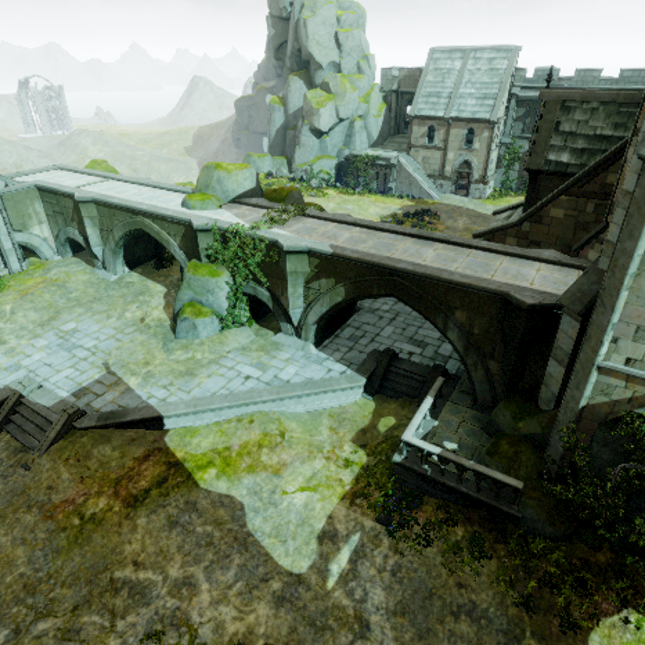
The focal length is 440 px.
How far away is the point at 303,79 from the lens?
161ft

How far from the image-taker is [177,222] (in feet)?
71.1

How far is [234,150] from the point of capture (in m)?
74.0

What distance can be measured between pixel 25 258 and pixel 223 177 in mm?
14971

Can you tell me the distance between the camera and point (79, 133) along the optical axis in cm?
7631

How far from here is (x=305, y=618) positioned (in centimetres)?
1215

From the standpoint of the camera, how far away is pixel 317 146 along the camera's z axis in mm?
48377

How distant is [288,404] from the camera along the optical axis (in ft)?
59.4

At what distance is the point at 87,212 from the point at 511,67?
127ft

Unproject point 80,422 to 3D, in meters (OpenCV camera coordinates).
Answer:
(-8.87, 3.64, 16.43)

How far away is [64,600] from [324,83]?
158 ft

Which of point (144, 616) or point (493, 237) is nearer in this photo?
point (144, 616)

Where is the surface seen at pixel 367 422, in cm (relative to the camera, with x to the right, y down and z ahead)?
(178, 391, 1765)

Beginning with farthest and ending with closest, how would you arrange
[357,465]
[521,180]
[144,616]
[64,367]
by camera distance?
[521,180] → [64,367] → [357,465] → [144,616]

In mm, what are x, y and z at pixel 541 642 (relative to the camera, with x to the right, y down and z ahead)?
(5421, 7879, 11260)

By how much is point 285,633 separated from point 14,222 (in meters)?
27.4

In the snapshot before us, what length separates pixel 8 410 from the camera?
17.4 m

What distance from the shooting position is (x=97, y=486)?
49.7 feet

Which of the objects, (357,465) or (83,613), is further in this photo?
(357,465)

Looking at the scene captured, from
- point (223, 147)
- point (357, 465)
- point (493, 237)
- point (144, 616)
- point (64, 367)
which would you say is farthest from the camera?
point (223, 147)

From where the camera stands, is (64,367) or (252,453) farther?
(64,367)

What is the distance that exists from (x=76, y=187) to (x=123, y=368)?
14.3 metres

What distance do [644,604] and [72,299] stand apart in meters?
27.0
